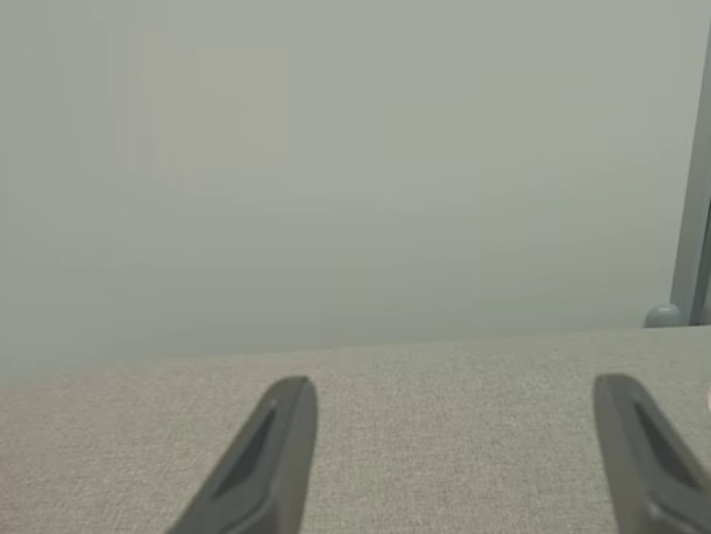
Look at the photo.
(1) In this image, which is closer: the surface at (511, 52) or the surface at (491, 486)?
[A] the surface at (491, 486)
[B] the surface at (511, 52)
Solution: A
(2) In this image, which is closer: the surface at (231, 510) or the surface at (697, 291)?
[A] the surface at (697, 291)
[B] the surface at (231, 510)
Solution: B
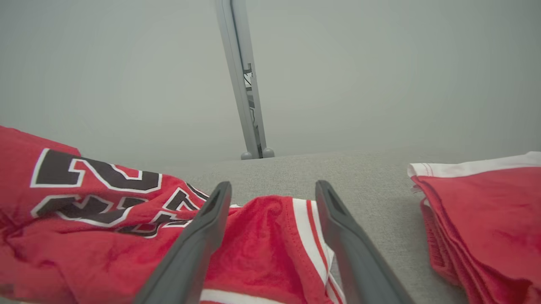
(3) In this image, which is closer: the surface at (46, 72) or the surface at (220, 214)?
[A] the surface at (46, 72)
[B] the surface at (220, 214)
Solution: B
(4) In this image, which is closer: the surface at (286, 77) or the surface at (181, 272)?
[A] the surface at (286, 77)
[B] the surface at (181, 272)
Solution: B
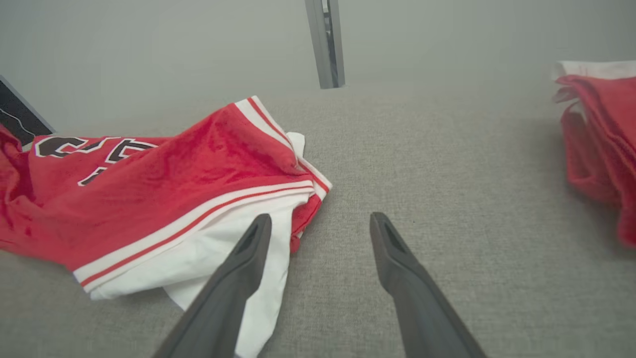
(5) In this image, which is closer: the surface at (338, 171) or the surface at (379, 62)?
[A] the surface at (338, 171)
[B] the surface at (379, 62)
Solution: A
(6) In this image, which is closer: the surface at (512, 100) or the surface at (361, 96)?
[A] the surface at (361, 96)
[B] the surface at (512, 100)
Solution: B
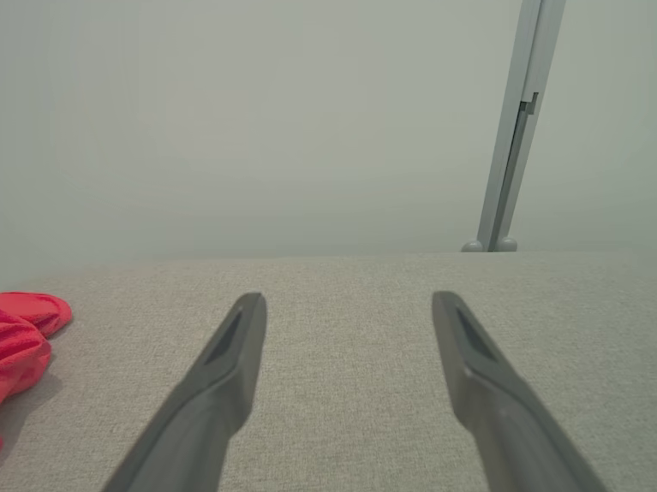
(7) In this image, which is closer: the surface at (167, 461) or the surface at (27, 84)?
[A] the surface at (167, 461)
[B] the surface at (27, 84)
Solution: A
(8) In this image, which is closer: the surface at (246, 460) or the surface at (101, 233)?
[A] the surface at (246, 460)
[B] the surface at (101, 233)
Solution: A
